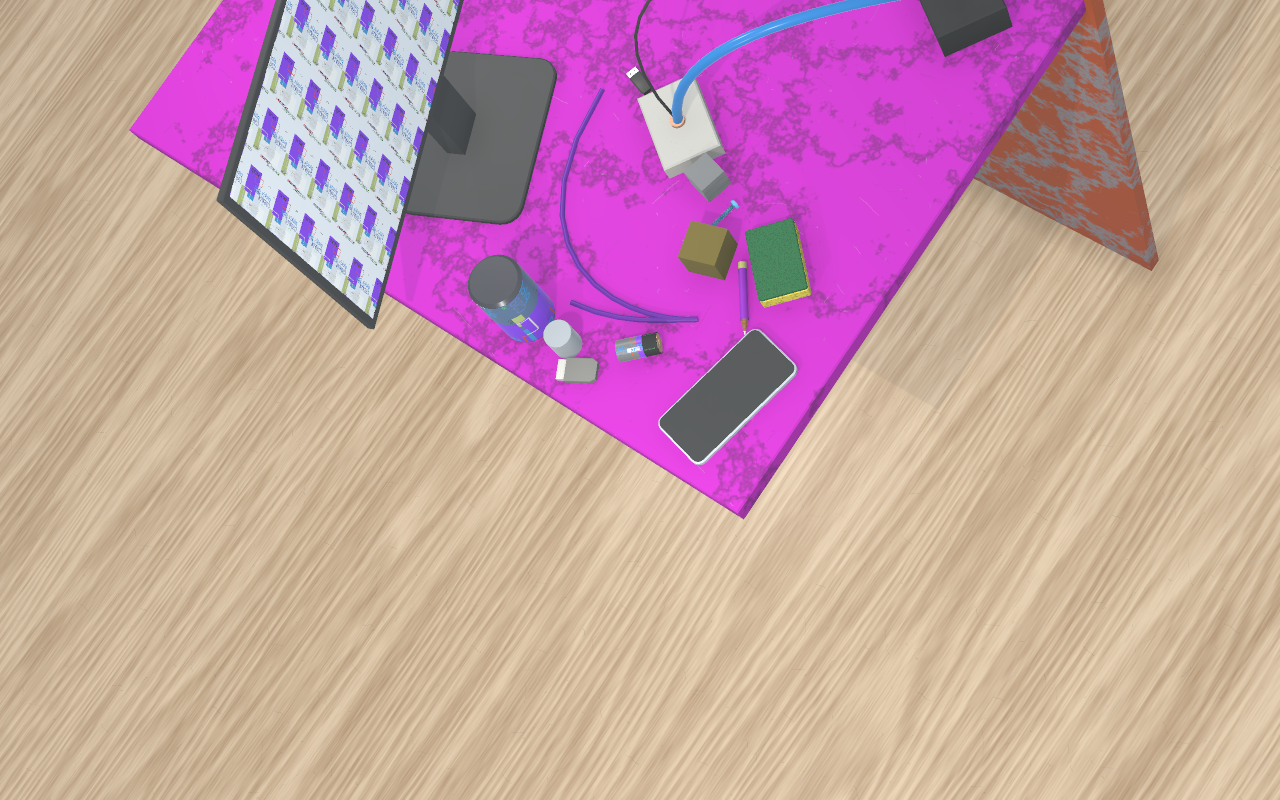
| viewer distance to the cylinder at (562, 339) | 254 centimetres |
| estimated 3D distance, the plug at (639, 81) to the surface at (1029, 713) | 111 centimetres |
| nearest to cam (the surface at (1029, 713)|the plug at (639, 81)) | the plug at (639, 81) |
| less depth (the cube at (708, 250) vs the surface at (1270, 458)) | the cube at (708, 250) |
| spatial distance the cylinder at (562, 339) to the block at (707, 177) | 25 centimetres |
